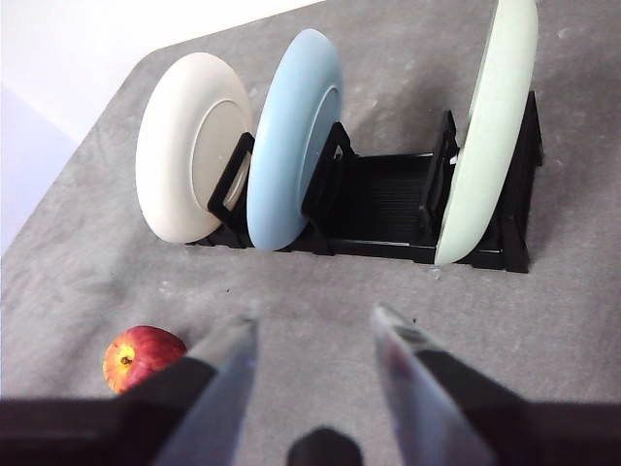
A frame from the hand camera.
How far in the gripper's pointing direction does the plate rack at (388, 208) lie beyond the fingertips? 29.9 centimeters
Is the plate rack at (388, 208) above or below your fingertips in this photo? Above
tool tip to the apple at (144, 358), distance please 33.2 centimeters
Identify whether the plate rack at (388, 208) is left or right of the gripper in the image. Right
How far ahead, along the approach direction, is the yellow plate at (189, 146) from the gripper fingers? 30.1 centimeters
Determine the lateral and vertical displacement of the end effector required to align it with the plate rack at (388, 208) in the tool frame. Right 7.1 centimeters, down 6.3 centimeters
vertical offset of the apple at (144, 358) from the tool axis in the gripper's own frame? Down 18.5 centimeters
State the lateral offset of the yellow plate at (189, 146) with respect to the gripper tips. Left 12.1 centimeters
